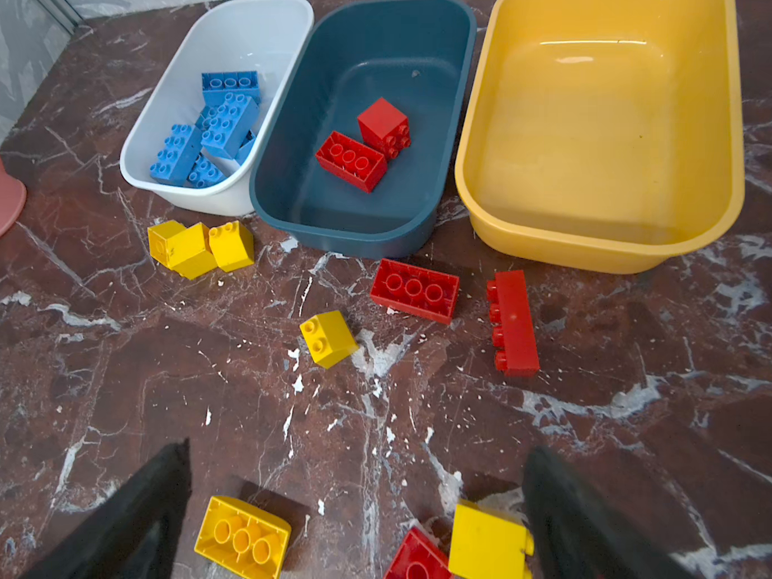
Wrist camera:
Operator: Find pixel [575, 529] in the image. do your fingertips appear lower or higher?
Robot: higher
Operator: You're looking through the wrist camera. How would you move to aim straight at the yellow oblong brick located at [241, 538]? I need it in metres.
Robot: left: 0.077 metres, down: 0.195 metres
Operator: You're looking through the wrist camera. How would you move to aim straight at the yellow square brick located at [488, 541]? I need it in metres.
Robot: right: 0.076 metres, down: 0.147 metres
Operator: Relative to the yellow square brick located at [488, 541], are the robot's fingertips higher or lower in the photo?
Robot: higher
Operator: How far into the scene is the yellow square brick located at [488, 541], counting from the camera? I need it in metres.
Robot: about 0.213 metres
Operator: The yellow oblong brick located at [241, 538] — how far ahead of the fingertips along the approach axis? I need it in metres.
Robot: about 0.085 metres
